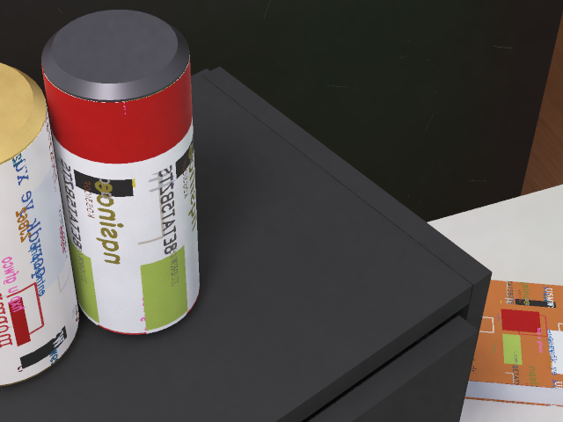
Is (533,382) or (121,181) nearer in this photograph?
(121,181)

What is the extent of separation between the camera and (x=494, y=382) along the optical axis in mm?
1005

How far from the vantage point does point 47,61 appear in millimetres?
404

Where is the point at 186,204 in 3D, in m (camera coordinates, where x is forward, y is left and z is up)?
(0.447, 0.037, 0.003)

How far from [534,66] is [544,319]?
0.58 metres

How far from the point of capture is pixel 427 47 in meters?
1.45

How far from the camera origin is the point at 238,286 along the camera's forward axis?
0.51 metres

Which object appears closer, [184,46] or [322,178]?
[184,46]

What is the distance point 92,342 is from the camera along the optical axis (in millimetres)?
482

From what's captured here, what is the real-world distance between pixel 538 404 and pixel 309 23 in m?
0.55

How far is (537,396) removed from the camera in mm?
1015

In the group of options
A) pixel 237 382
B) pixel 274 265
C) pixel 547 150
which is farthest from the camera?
pixel 547 150

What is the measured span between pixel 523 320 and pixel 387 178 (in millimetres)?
556

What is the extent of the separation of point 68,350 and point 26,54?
803mm

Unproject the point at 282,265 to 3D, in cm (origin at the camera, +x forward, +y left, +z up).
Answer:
(51.7, -0.1, -2.4)

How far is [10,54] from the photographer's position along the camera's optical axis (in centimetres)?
122.0

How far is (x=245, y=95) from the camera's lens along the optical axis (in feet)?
1.98

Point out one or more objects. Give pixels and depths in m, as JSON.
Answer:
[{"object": "can", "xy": [126, 167], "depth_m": 0.414}]
